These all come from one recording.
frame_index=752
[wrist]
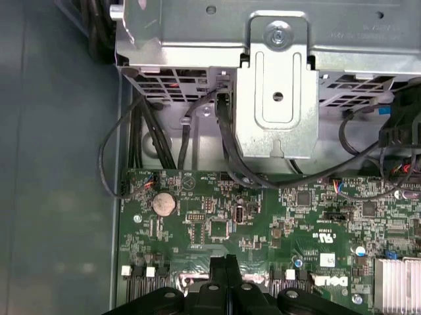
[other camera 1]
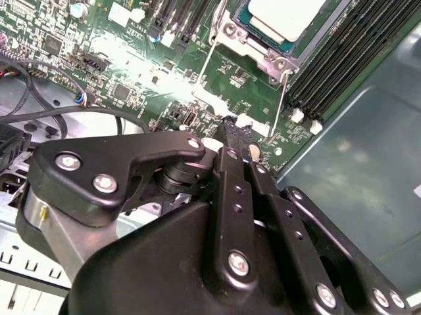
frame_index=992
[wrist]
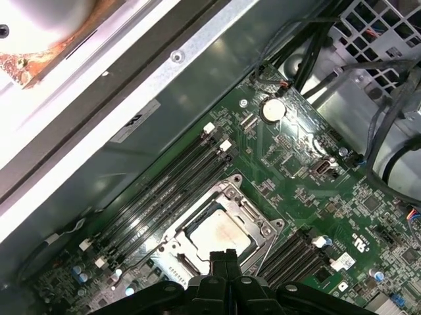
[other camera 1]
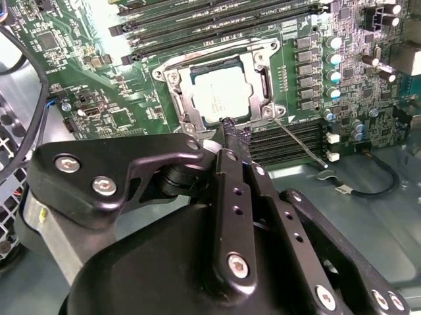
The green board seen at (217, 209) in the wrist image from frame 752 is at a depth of 231mm.
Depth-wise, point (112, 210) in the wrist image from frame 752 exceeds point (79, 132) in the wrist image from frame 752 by 58mm.
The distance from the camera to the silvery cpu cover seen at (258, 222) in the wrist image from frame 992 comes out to 234mm.
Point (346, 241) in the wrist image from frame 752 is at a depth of 227mm.
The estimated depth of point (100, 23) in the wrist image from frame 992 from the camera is 265mm.
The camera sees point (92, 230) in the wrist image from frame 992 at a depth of 238mm.
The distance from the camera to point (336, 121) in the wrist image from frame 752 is 247mm.
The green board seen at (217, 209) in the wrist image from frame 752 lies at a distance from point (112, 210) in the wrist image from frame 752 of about 90mm.
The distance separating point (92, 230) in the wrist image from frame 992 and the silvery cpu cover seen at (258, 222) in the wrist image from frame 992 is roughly 151mm.
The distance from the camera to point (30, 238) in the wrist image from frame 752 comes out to 122mm.
